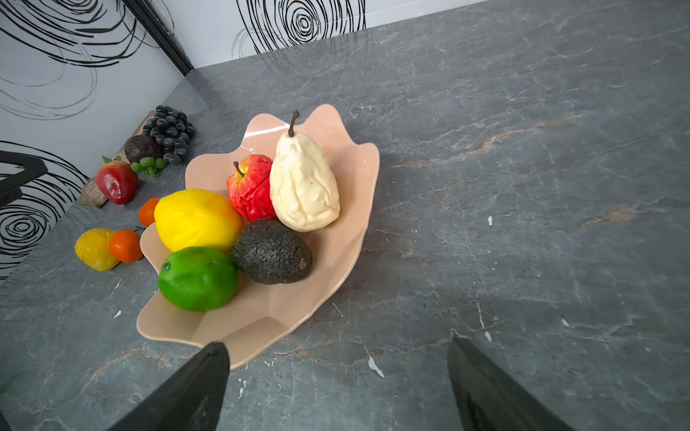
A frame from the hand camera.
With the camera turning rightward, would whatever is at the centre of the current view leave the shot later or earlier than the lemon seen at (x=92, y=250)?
later

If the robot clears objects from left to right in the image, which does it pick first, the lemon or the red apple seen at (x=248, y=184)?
the lemon

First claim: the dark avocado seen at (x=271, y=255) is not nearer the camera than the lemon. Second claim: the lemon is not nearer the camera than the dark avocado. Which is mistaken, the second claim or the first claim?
the first claim

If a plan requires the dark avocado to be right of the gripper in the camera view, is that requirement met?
no

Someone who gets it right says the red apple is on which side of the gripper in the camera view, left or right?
left

